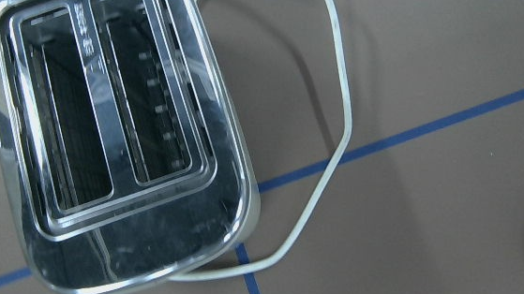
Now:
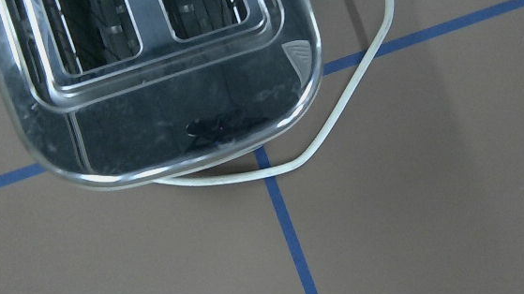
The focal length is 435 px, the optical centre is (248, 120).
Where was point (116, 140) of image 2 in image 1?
[91, 261]
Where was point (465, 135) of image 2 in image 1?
[426, 234]
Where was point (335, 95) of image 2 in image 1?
[307, 198]
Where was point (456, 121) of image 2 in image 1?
[417, 221]
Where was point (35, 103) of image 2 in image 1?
[36, 232]
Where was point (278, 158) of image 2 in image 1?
[256, 255]
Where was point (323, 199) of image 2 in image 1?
[297, 293]
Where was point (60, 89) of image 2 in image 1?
[55, 221]
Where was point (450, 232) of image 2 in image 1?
out of view
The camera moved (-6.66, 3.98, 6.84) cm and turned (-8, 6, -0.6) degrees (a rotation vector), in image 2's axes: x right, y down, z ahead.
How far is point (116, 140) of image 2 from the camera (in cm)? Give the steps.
In image 1: (91, 261)
Lens distortion: small
Corrected for the turn = (91, 261) rotated by (8, -6, 0.6) degrees = (43, 199)
Parallax in x = 43 - 116 = -73 px
Pixels from centre = 43 - 248 = -205 px
Depth = (focal length · move right - pixels from centre · move ahead) / parallax = (435 · (-6.66) - (-205) · 6.84) / (-73) = (-2897.1 - (-1402.2)) / (-73) = -1494.9 / (-73) = 20.5 cm
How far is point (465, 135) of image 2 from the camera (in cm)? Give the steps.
In image 1: (426, 234)
Lens distortion: small
Corrected for the turn = (426, 234) rotated by (8, -6, 0.6) degrees = (370, 170)
Parallax in x = 370 - 465 = -95 px
Pixels from centre = 370 - 248 = 122 px
Depth = (focal length · move right - pixels from centre · move ahead) / parallax = (435 · (-6.66) - 122 · 6.84) / (-95) = (-2897.1 - 834.48) / (-95) = -3731.58 / (-95) = 39.3 cm
